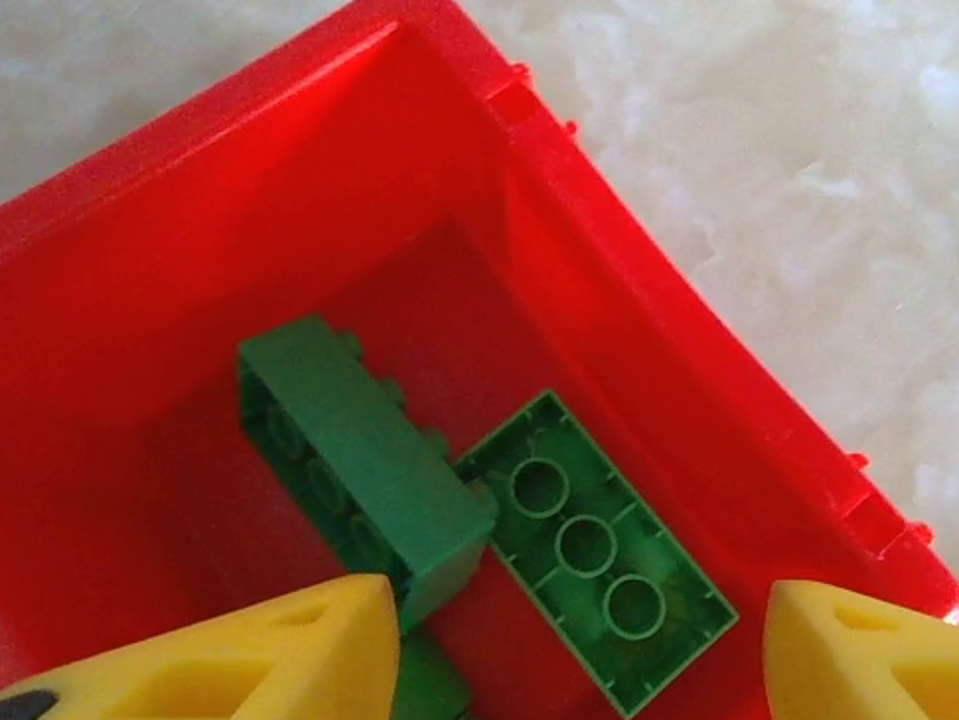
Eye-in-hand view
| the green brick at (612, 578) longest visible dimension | 63 mm |
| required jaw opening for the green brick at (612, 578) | 31 mm |
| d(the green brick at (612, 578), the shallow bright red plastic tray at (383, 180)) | 100 mm |
